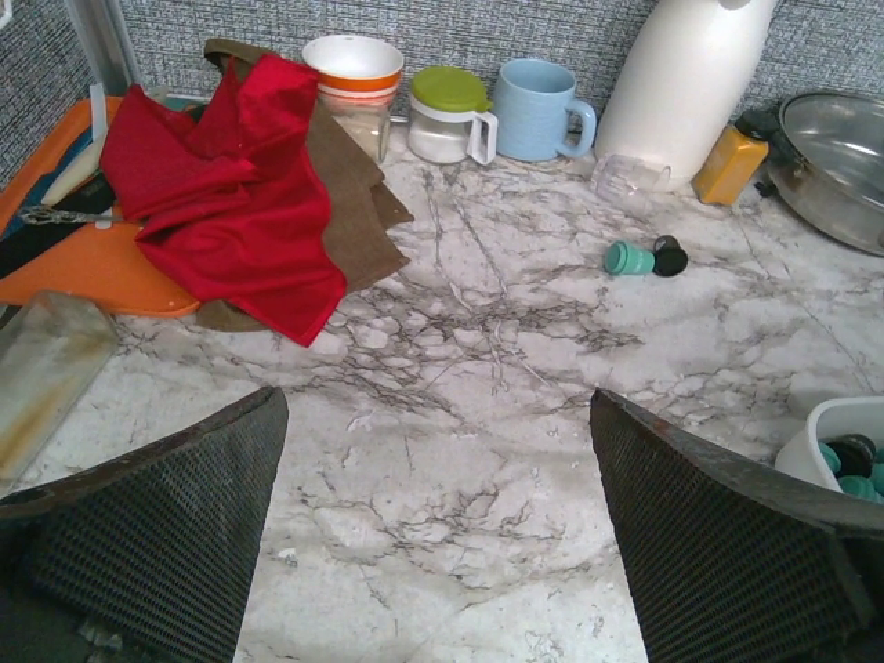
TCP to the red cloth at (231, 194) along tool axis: 32.6 cm
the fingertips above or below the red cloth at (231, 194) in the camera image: Below
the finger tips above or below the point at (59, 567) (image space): Above
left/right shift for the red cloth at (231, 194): Left 18.3 cm
